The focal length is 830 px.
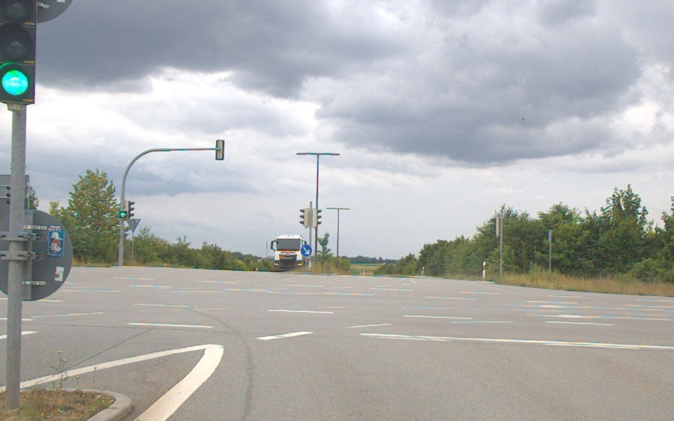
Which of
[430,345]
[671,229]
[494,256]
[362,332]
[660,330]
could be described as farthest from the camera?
[494,256]

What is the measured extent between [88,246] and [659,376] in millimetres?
41237

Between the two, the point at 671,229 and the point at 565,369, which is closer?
the point at 565,369

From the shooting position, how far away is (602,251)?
45.5 meters

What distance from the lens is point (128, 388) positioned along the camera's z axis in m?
8.47

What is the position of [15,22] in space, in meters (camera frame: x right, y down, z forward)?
(-2.55, -1.41, 6.75)

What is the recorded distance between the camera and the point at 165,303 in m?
19.0

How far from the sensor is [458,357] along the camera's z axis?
453 inches

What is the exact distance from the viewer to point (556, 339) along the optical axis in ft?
45.6

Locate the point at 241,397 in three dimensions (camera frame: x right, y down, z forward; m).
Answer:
(-0.94, 1.75, 8.17)

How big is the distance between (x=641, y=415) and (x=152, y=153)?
129 ft

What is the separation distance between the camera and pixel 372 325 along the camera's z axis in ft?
50.8

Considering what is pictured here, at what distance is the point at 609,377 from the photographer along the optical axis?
10.0m

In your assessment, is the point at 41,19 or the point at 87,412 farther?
the point at 41,19

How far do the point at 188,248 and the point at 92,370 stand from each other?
57.9m

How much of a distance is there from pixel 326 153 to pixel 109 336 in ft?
121

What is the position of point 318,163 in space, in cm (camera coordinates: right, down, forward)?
(-108, -266, 4924)

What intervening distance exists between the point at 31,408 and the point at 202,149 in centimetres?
3802

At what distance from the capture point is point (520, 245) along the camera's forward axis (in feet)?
159

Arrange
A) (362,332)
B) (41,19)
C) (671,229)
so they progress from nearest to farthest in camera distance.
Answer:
(41,19) → (362,332) → (671,229)

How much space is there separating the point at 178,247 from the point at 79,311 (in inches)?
1922

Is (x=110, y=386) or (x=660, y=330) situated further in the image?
(x=660, y=330)

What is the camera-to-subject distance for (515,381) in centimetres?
971
